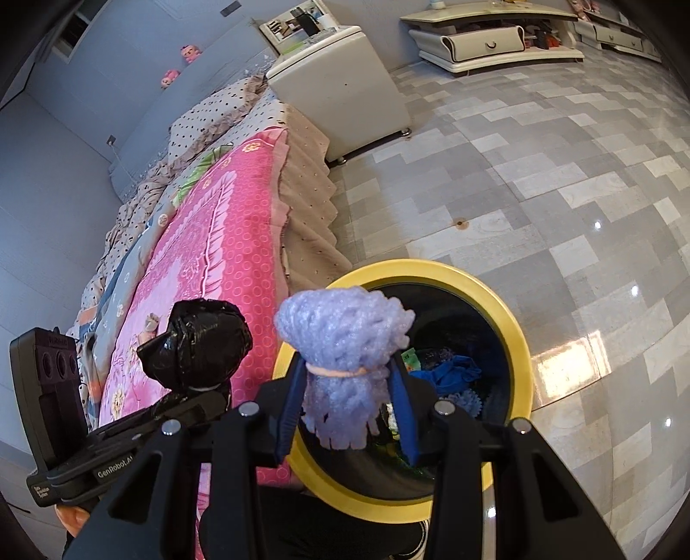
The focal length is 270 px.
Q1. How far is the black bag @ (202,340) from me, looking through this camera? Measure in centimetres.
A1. Approximately 13.3 cm

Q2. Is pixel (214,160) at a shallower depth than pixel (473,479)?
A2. No

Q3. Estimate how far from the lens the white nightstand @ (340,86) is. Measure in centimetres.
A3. Approximately 85.5 cm

